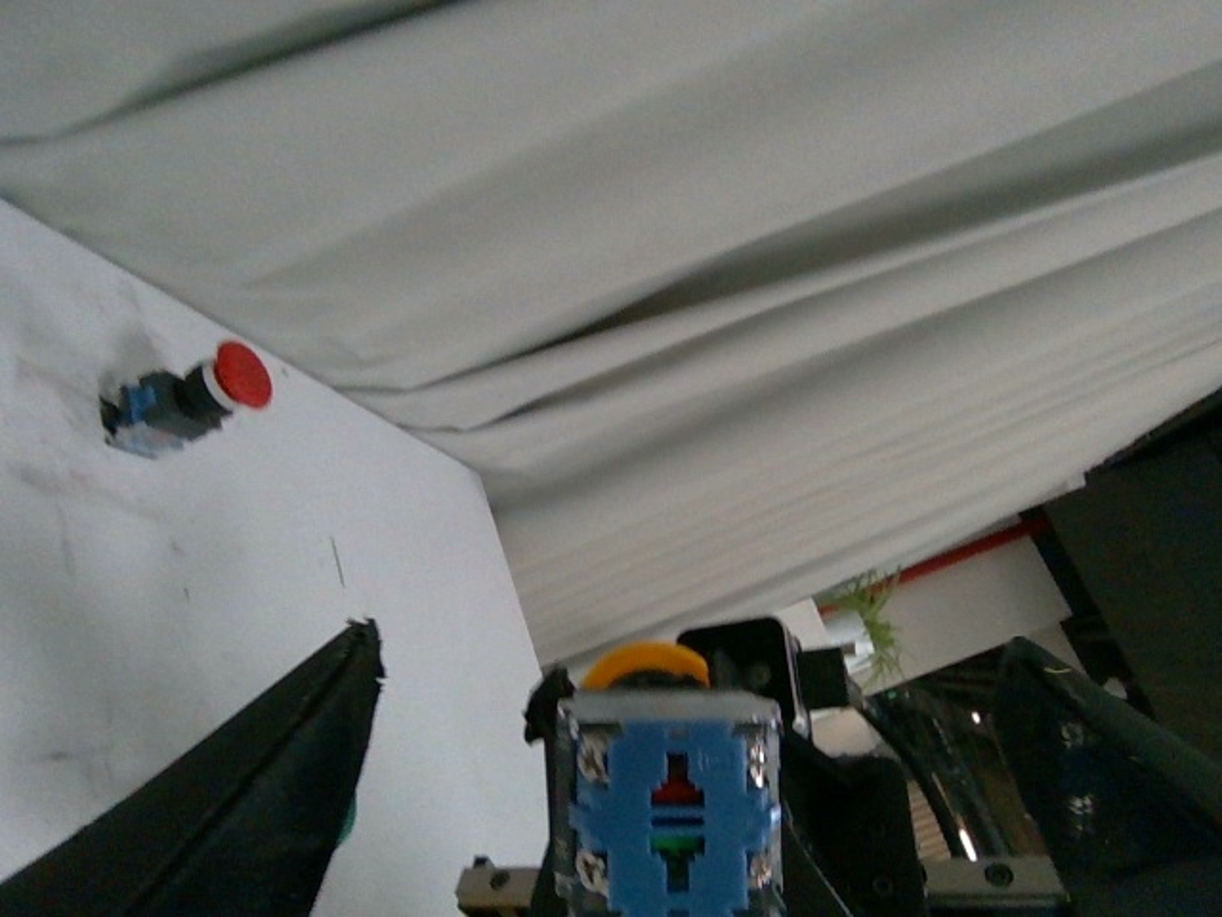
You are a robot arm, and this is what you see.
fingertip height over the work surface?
10.6 inches
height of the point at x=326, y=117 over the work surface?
6.8 inches
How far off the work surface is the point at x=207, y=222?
3.0 inches
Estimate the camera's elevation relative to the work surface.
11.1 inches
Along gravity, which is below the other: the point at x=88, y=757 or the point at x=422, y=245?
the point at x=88, y=757
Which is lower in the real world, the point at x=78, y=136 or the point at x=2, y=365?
the point at x=2, y=365
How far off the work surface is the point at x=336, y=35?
7.8 inches
